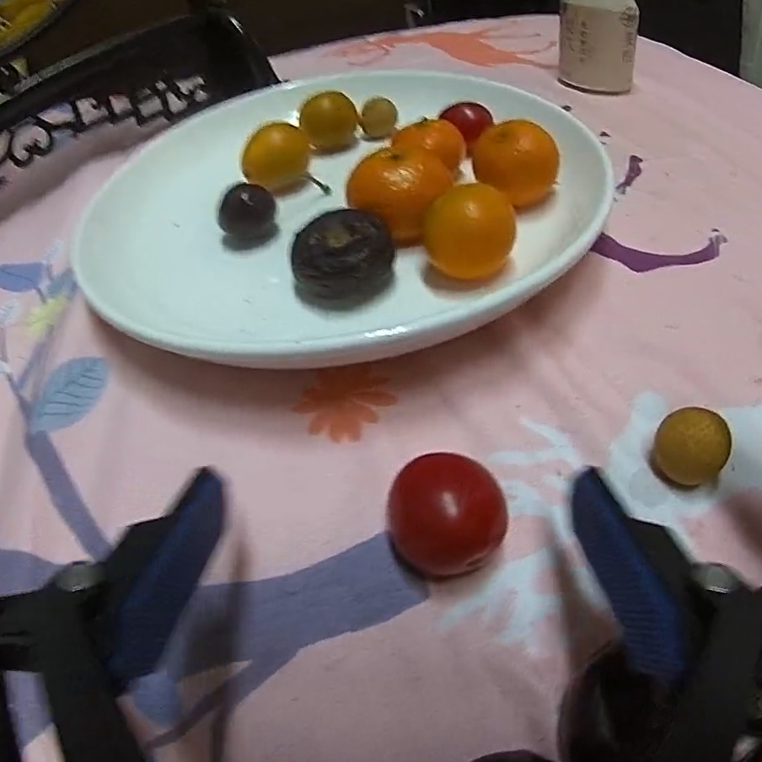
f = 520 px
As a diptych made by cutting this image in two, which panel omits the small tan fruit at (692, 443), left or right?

left

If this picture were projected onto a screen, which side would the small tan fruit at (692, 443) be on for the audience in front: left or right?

right

